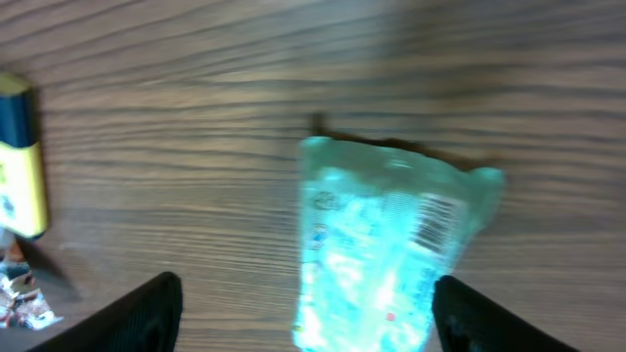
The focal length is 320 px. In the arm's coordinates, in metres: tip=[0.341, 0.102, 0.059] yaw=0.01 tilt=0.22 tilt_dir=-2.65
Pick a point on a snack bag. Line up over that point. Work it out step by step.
Snack bag: pixel (396, 209)
Spot straight below the gripper: (332, 199)
Gap right in the picture: about 0.027 m
Gap up in the picture: about 0.000 m
Picture right, in the arm's axes = (cos(yaw), sin(yaw)) = (cos(0.01), sin(0.01)) = (1.000, 0.010)
Picture up, in the arm's axes = (-sin(yaw), cos(yaw)) = (-0.010, 1.000)
Move = gap right * picture right + gap up * picture up = 0.027 * (1.000, 0.010) + 0.000 * (-0.010, 1.000) = (0.027, 0.000) m
New position = tip + move = (0.341, 0.102) + (0.027, 0.000) = (0.368, 0.102) m
Distance to move = sqrt(0.027^2 + 0.000^2) = 0.027 m
Lined up before moving (within 0.02 m)? 0.027 >= 0.02, so no
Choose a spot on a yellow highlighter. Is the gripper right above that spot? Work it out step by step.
Yellow highlighter: pixel (22, 192)
Spot straight below the gripper: (332, 199)
Gap right in the picture: about -0.187 m
Gap up in the picture: about -0.027 m (measured in the arm's xy plane; from this camera angle, the point appears above the landing spot)
Picture right, in the arm's axes = (cos(yaw), sin(yaw)) = (cos(0.01), sin(0.01)) = (1.000, 0.010)
Picture up, in the arm's axes = (-sin(yaw), cos(yaw)) = (-0.010, 1.000)
Move = gap right * picture right + gap up * picture up = -0.187 * (1.000, 0.010) + (-0.027) * (-0.010, 1.000) = (-0.187, -0.029) m
New position = tip + move = (0.341, 0.102) + (-0.187, -0.029) = (0.154, 0.073) m
Distance to move = sqrt((-0.187)^2 + (-0.029)^2) = 0.189 m
Lined up (within 0.02 m)? 0.189 >= 0.02, so no
